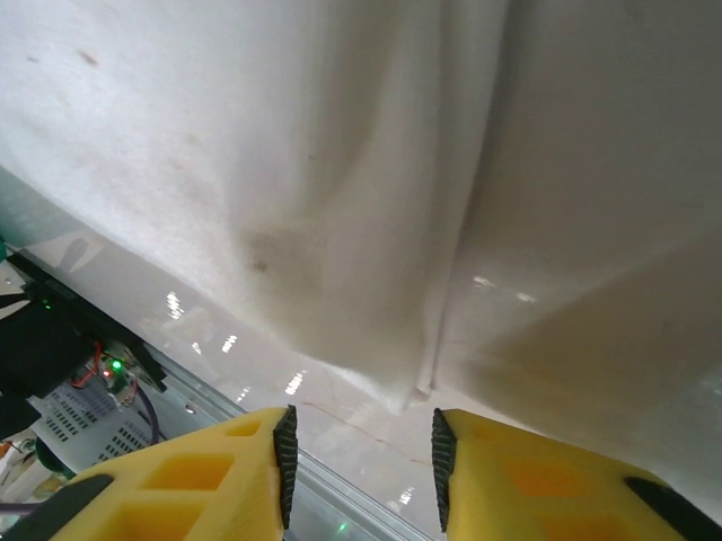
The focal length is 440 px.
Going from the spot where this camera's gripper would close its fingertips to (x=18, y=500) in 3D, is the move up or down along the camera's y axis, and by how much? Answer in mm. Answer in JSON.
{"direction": "down", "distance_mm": 537}

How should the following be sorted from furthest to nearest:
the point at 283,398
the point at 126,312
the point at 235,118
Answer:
1. the point at 126,312
2. the point at 283,398
3. the point at 235,118

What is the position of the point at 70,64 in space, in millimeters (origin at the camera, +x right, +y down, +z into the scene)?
(-74, -53, 112)

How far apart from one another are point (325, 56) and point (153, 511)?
0.066m

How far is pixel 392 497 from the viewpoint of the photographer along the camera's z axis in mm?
190

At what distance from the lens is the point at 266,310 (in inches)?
4.94

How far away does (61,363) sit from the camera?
13.54 inches

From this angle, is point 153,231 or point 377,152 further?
point 153,231

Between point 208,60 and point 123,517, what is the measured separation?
7.3cm

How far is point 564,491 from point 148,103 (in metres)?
0.112

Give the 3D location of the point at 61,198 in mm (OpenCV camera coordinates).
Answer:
(-133, -32, 196)

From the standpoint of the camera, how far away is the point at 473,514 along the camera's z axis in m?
0.062

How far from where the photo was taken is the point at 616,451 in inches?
3.15

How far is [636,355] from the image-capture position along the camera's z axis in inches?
2.47

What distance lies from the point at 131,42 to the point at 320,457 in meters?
0.192

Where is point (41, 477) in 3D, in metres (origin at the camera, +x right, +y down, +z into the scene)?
(-0.797, 0.519, 1.101)

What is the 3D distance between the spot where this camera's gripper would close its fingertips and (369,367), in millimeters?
21

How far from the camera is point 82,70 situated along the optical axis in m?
0.111

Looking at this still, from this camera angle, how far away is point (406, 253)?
0.257ft

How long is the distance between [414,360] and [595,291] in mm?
49

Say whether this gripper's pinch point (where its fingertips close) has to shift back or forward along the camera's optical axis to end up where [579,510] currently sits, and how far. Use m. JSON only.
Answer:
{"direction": "back", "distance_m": 0.037}

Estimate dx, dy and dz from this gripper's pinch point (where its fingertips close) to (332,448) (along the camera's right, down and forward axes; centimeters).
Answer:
(-1.3, 4.5, 10.1)

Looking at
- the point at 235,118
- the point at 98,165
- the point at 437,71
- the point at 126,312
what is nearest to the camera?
the point at 437,71

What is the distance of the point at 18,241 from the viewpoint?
35.2 cm

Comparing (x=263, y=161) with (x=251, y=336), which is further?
(x=251, y=336)

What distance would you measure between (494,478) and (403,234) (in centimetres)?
4.0

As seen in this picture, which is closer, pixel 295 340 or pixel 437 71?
pixel 437 71
